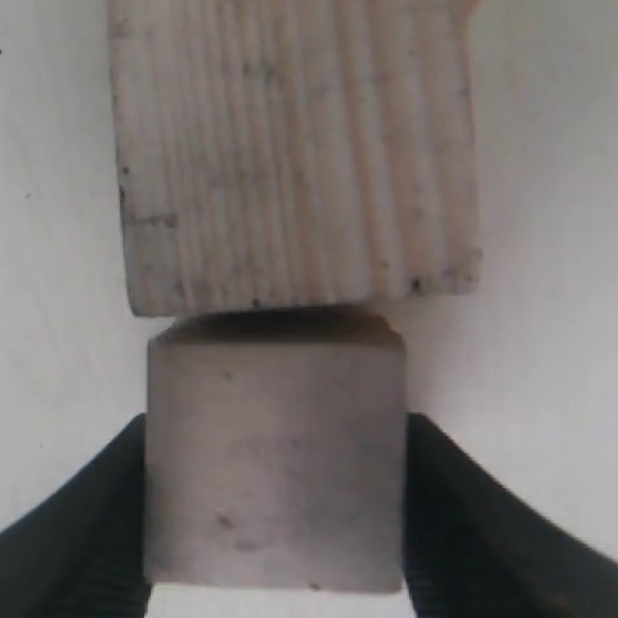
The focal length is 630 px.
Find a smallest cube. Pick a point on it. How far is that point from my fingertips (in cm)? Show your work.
Where the fingertips would meet: at (275, 452), depth ≈ 12.0 cm
Smallest cube: at (274, 456), depth ≈ 9.1 cm
Ahead = object depth - fingertip depth = 9.1 - 12.0 = -2.9 cm
Right of the fingertips ≈ 0.0 cm
Down from the fingertips ≈ -0.7 cm
Straight-line distance = sqrt(ahead^2 + right^2 + down^2) = sqrt((-2.9)^2 + 0.0^2 + (-0.7)^2) = 3.0 cm
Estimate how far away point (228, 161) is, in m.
0.084
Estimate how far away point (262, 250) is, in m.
0.083
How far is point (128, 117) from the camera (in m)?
0.084
